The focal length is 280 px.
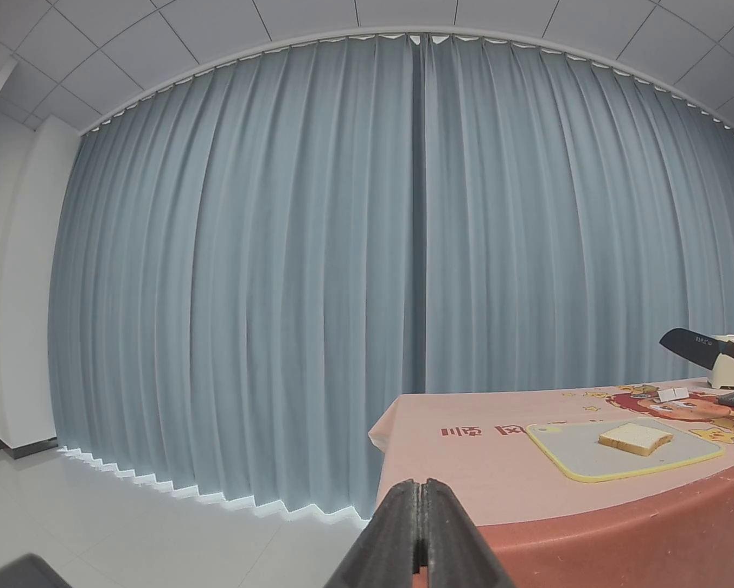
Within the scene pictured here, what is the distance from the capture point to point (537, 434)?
345 millimetres

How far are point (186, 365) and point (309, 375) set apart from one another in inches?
27.66

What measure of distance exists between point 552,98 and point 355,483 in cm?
244.0

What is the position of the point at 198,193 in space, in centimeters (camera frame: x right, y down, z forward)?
(-97.8, -60.1, 152.3)

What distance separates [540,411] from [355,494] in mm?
1109

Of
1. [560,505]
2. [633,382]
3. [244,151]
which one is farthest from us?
[244,151]

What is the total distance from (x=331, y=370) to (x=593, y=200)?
1.612 meters

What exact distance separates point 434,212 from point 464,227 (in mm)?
158

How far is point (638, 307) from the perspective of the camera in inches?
42.73

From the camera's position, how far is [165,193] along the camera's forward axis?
1560 millimetres

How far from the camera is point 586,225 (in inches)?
46.76

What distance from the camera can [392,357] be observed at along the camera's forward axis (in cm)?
120.9

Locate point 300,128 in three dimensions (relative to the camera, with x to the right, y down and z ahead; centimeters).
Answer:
(-37.8, -90.0, 146.1)

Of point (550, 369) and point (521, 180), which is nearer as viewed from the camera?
point (550, 369)

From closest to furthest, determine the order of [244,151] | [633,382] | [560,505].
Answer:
1. [560,505]
2. [633,382]
3. [244,151]

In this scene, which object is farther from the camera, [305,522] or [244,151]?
[244,151]

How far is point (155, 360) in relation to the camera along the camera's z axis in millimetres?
1399

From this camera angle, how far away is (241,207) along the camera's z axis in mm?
1466

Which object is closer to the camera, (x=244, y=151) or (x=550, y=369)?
(x=550, y=369)

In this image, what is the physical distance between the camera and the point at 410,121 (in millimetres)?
1387

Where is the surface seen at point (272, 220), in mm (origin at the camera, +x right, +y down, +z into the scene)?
(-485, -378, 1437)

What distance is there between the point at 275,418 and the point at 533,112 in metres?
2.160

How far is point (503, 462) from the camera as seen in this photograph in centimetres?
27.6
